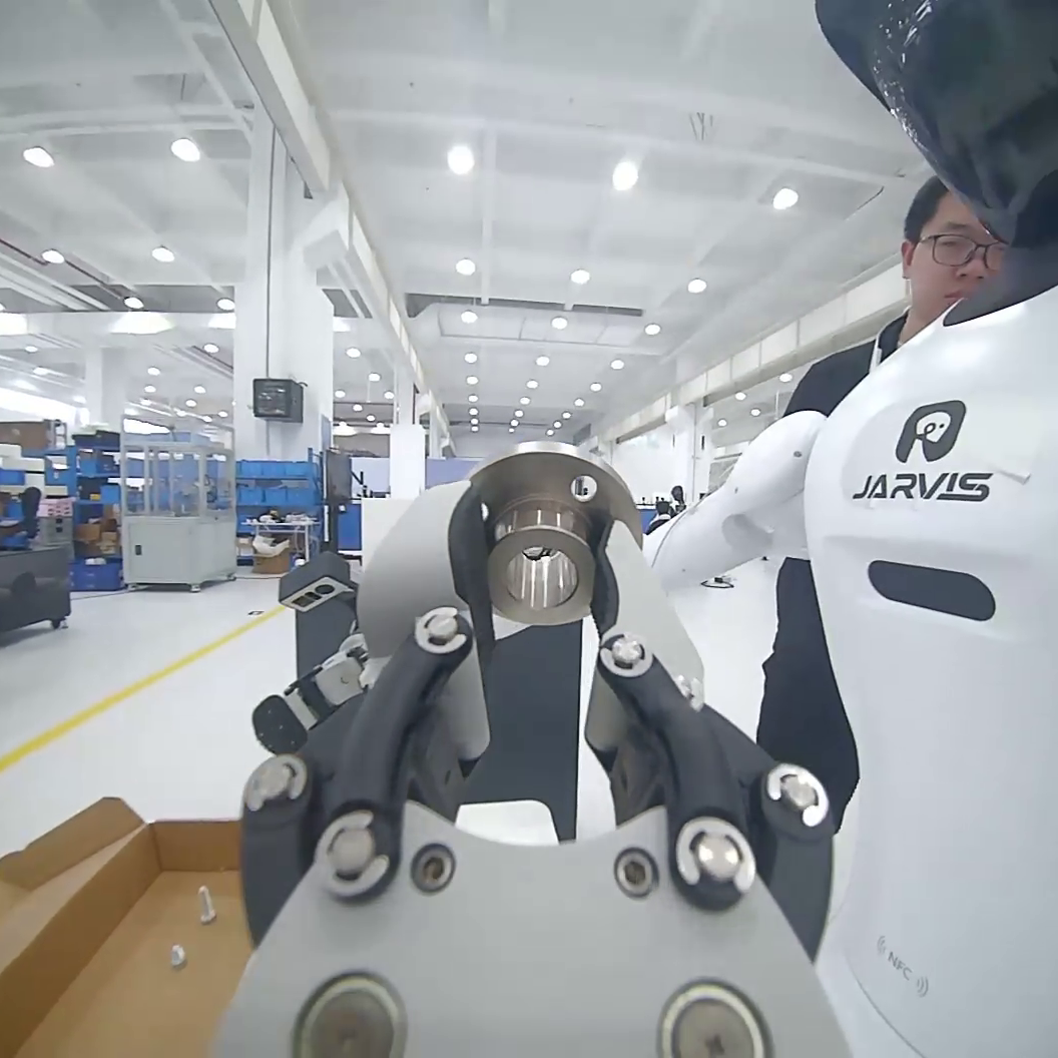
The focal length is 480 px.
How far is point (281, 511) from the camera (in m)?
6.268
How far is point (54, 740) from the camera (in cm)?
209.7
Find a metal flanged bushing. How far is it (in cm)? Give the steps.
Location: (551, 501)
Edges: (545, 443), (576, 619)
Size in the image = sqrt((576 - 545)**2 + (619 - 443)**2) = 179 px
Real size ~ 4.9 cm
Depth = focal length * real size / size in the image = 480 * 4.9 / 179 = 13.1 cm
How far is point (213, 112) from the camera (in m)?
4.385
